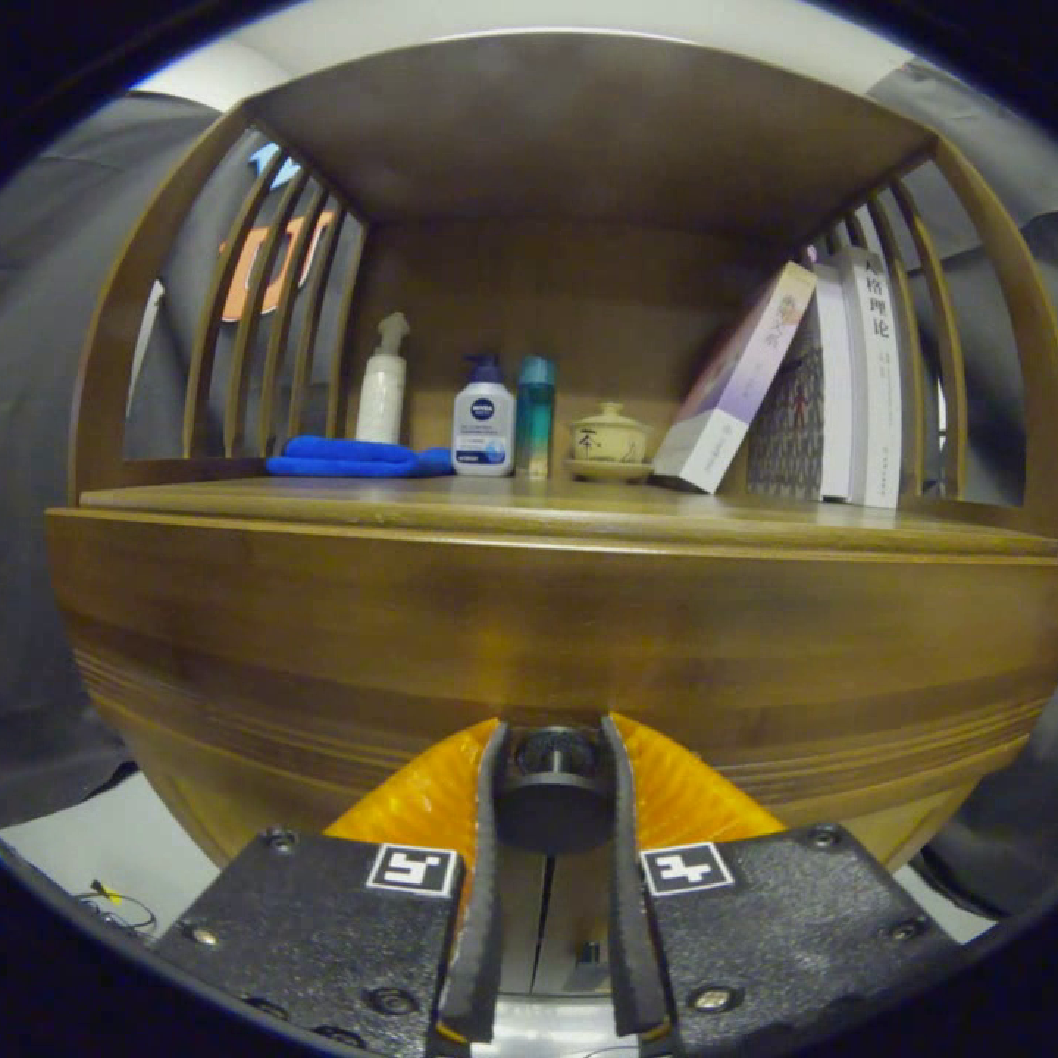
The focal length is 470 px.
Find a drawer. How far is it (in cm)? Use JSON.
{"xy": [563, 647], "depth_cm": 14.0}
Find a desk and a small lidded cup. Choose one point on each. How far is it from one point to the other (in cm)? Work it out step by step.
Desk: pixel (563, 513), depth ≈ 14.2 cm
Small lidded cup: pixel (610, 435), depth ≈ 40.6 cm
Gap across the image ≈ 10.2 cm
Depth gap = 40.6 − 14.2 = 26.4 cm
Straight-line distance = √(gap across the image² + depth gap²) = √(10.2² + 26.4²) = 28.3 cm
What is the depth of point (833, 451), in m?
0.328
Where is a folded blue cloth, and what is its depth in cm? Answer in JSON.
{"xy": [350, 459], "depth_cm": 34.9}
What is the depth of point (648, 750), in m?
0.118
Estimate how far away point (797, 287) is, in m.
0.296
